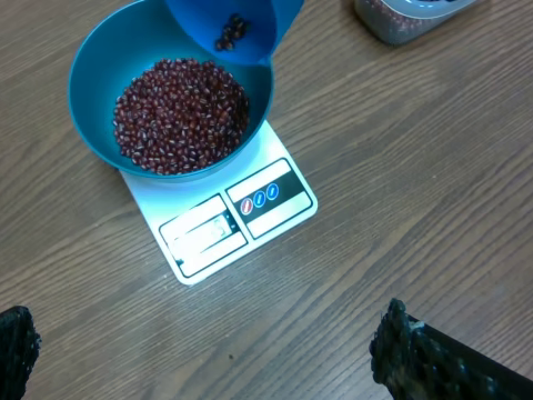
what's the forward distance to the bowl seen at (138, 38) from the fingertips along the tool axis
Moving straight along its axis, the tool tip reaches the level of the bowl seen at (138, 38) after 12 inches.
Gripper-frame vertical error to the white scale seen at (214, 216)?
In the end effector's frame, the vertical correction needed to align with the white scale seen at (214, 216) is 4 inches down.
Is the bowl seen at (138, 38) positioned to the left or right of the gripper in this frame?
The bowl seen at (138, 38) is positioned to the gripper's left.
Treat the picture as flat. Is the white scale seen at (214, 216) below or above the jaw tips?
In the picture, the white scale seen at (214, 216) is above the jaw tips.
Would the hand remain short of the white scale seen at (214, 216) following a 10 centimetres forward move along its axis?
yep
